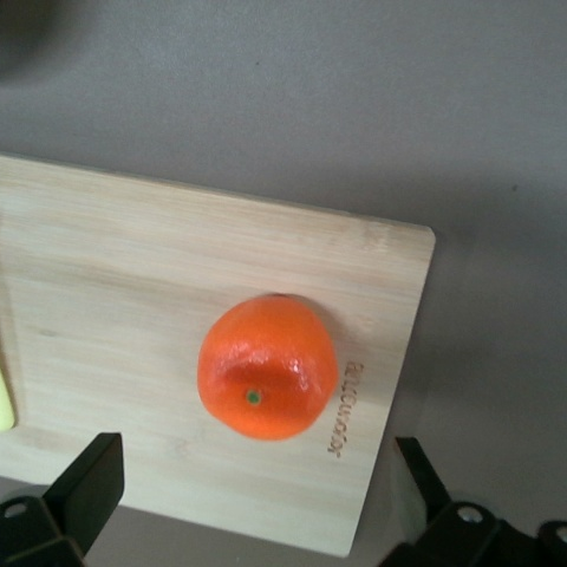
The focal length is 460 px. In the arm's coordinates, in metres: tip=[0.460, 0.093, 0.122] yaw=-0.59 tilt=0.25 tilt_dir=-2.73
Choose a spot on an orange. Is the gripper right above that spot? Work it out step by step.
Orange: at (266, 367)
Where the gripper would land: (283, 377)
Offset right in the picture ≈ -0.008 m
Offset up in the picture ≈ 0.005 m
Picture right, in the arm's axes = (cos(yaw), sin(yaw)) = (cos(-0.59), sin(-0.59)) = (0.831, -0.556)
Picture up, in the arm's axes = (-sin(yaw), cos(yaw)) = (0.556, 0.831)
Move = offset right × picture right + offset up × picture up = -0.008 × (0.831, -0.556) + 0.005 × (0.556, 0.831) = (-0.004, 0.009) m
New position = tip + move = (0.460, 0.093) + (-0.004, 0.009) = (0.456, 0.102) m
Length of the move = √((-0.004)² + 0.009²) = 0.010 m
Lined up (within 0.02 m)? 0.010 < 0.02, so yes
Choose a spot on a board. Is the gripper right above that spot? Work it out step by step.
Board: at (141, 285)
Where the gripper would land: (283, 377)
Offset right in the picture ≈ -0.093 m
Offset up in the picture ≈ 0.031 m
Picture right, in the arm's axes = (cos(yaw), sin(yaw)) = (cos(-0.59), sin(-0.59)) = (0.831, -0.556)
Picture up, in the arm's axes = (-sin(yaw), cos(yaw)) = (0.556, 0.831)
Move = offset right × picture right + offset up × picture up = -0.093 × (0.831, -0.556) + 0.031 × (0.556, 0.831) = (-0.060, 0.077) m
New position = tip + move = (0.460, 0.093) + (-0.060, 0.077) = (0.400, 0.170) m
Length of the move = √((-0.060)² + 0.077²) = 0.098 m
Lined up (within 0.02 m)? 0.098 ≥ 0.02, so no
